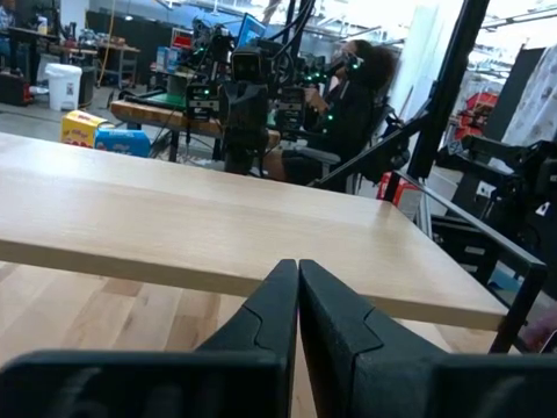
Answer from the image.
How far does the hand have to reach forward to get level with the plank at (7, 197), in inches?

4.3

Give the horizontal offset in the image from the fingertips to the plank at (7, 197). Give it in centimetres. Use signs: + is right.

-16.1

